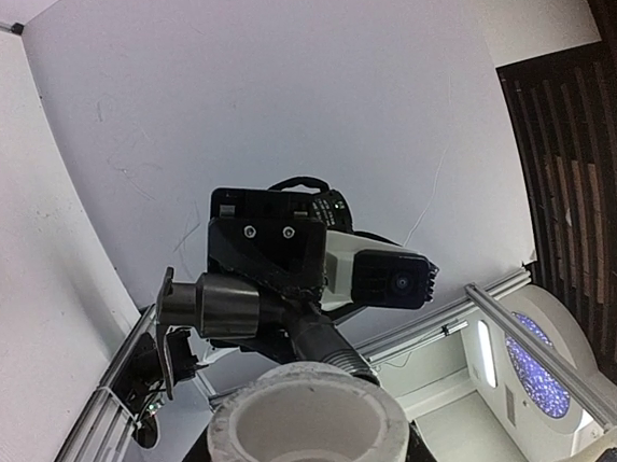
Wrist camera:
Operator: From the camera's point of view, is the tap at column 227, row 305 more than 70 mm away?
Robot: Yes.
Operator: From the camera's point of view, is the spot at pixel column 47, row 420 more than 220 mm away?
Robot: Yes.
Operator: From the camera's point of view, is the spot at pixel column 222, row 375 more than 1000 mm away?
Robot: No.
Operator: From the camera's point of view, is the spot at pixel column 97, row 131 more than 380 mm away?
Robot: Yes.
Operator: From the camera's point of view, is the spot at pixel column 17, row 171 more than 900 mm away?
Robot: No.
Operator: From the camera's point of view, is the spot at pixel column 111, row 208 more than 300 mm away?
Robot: Yes.
